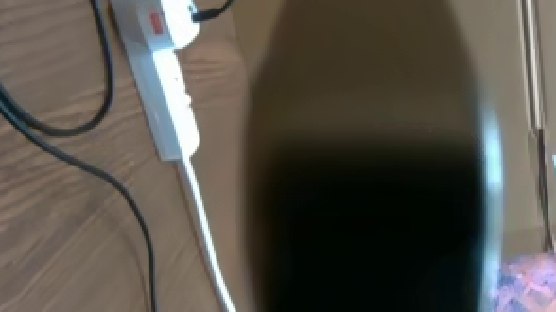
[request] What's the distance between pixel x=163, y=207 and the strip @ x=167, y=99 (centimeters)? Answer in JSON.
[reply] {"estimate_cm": 10.0}
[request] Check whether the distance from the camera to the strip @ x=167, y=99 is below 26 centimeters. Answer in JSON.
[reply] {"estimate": false}
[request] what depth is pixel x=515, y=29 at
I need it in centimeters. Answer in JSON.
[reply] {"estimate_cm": 89.7}
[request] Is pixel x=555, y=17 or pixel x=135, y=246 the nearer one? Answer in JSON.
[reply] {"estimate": "pixel x=135, y=246"}
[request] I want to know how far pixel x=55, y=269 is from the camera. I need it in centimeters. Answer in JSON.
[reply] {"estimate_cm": 42.1}
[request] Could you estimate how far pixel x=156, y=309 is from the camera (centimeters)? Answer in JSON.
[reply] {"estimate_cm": 54.2}
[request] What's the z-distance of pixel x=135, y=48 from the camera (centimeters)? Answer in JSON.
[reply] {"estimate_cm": 58.0}
